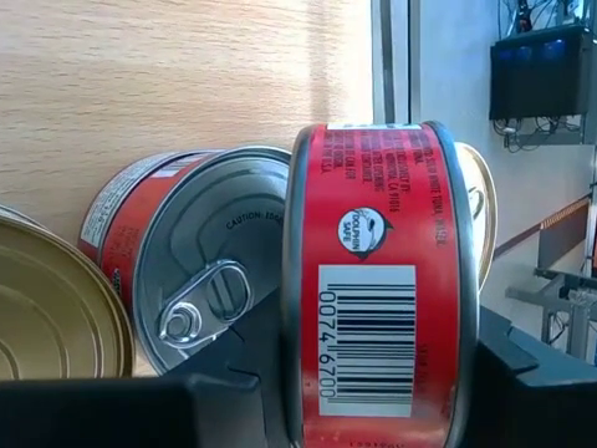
For this image, determine the depth of the gold-lidded tin at (8, 310). Answer in a sentence.
The gold-lidded tin at (8, 310) has a depth from the camera of 99mm.

For this image, determine the depth of the spot at pixel (378, 182). Answer in a sentence.
The spot at pixel (378, 182) has a depth from the camera of 80mm.

For this image, determine the depth of the red-labelled tin at (368, 286). Answer in a sentence.
The red-labelled tin at (368, 286) has a depth from the camera of 72mm.

